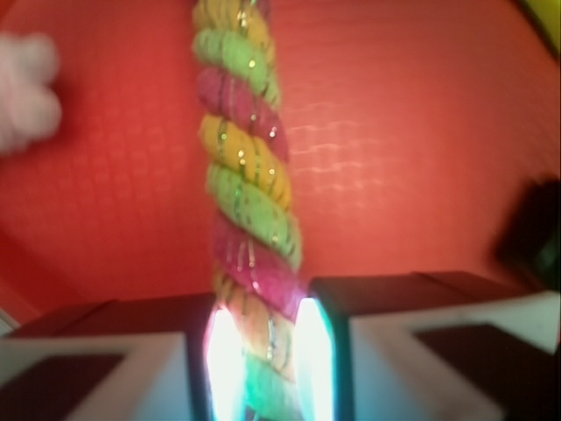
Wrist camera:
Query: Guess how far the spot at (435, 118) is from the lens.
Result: 115 millimeters
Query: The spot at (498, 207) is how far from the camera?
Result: 120 millimeters
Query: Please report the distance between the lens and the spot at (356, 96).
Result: 113 millimeters
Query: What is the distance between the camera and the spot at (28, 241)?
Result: 114 millimeters
